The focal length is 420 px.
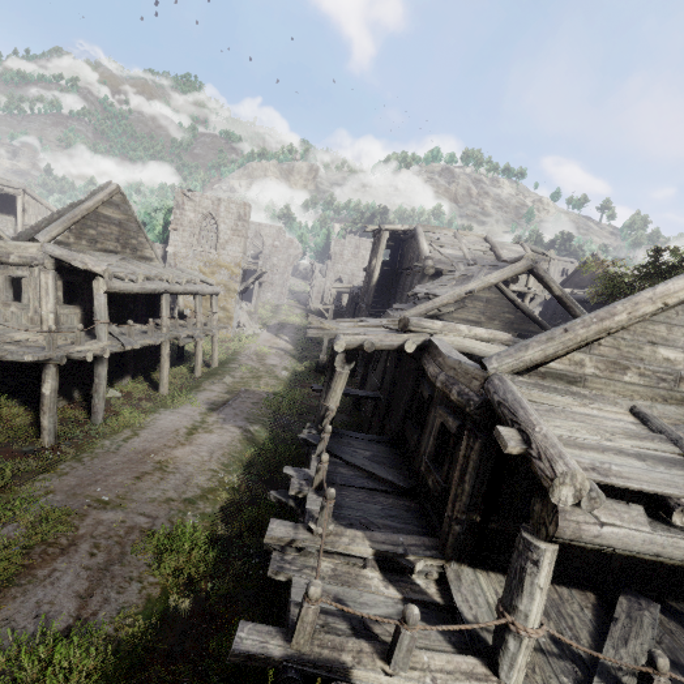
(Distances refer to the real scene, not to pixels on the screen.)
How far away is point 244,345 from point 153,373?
12.5 metres

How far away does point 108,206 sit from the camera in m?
17.4

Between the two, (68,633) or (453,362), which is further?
(453,362)

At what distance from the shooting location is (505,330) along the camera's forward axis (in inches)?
826

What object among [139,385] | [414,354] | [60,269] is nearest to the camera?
[414,354]

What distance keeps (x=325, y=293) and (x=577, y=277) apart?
31.3 m

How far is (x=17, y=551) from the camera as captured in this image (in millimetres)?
7358

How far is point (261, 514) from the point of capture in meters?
10.1

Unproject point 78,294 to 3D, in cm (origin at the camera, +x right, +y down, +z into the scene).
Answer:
(-1035, -187, 1577)

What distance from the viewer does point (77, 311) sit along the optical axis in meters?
15.6

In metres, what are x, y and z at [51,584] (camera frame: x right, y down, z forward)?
(-5.05, 4.21, 6.86)

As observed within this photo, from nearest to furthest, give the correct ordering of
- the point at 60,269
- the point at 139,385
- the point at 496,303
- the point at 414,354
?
the point at 414,354 → the point at 60,269 → the point at 139,385 → the point at 496,303

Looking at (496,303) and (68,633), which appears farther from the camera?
(496,303)

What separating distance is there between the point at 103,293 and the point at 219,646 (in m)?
12.1

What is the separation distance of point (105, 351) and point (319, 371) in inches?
675

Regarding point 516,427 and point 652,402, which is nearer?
point 516,427

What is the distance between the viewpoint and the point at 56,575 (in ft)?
23.2

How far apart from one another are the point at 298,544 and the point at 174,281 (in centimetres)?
1608

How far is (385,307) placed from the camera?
33.6m

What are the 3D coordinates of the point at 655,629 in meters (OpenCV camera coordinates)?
(4.42, 4.08, 6.17)

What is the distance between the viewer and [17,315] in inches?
559

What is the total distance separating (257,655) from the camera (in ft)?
14.9

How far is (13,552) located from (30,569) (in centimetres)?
60
